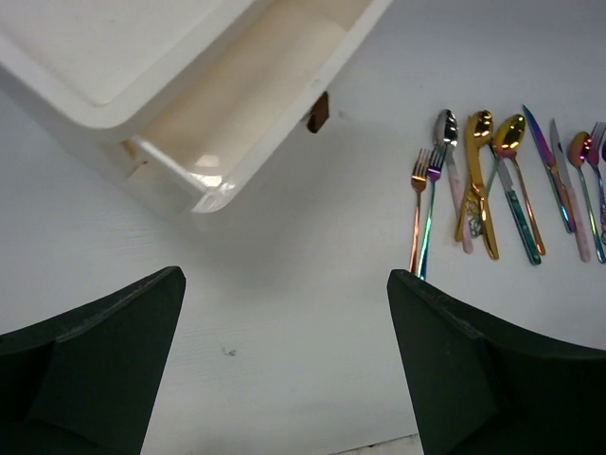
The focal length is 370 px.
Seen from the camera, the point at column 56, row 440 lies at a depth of 8 cm.
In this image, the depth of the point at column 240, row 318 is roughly 45 cm.
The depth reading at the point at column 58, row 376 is 7 cm.
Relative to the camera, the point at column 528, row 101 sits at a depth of 59 cm.
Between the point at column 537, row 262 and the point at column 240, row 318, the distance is 43 cm.
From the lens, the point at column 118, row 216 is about 45 cm away.
